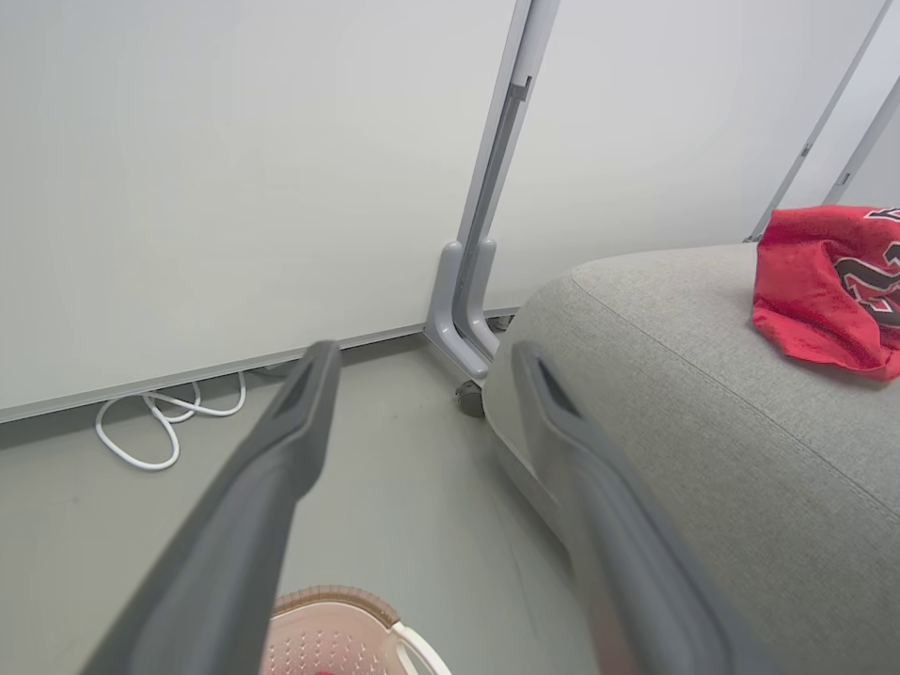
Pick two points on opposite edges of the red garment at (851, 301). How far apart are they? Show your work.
Actual size ≈ 14.2 cm
Edge pixels: (846, 368), (859, 206)
Size in the image = √((859 - 846)² + (368 - 206)²) = 163 px
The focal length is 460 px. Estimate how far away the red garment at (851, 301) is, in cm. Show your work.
Depth = focal length × actual size / size in the image = 460 × 14.2 / 163 = 40.1 cm
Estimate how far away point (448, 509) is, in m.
0.622
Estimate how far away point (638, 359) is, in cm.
43.3
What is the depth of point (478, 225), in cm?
78.8
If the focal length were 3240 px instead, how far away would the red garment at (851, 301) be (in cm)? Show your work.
Depth = focal length × actual size / size in the image = 3240 × 14.2 / 163 = 282.3 cm
